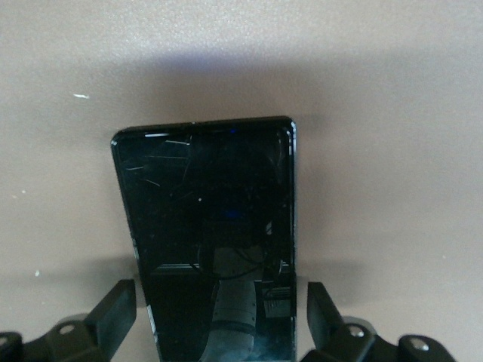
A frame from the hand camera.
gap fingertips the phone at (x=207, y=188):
8 centimeters
